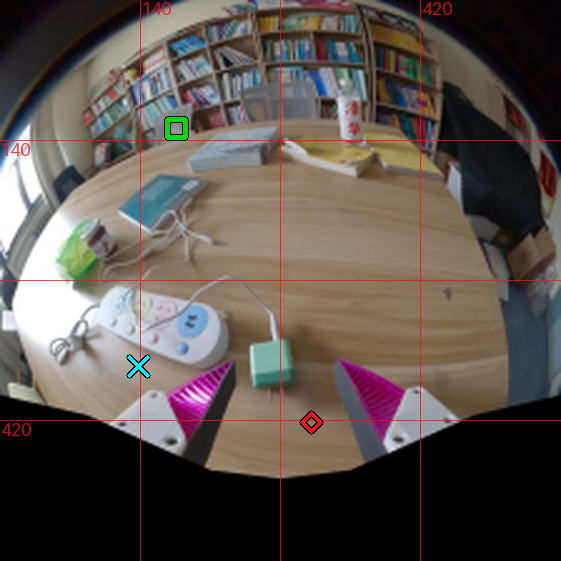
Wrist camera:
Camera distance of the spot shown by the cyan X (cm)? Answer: 23.0
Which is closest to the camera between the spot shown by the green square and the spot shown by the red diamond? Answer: spot shown by the red diamond
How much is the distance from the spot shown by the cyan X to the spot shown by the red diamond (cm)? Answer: 22.7
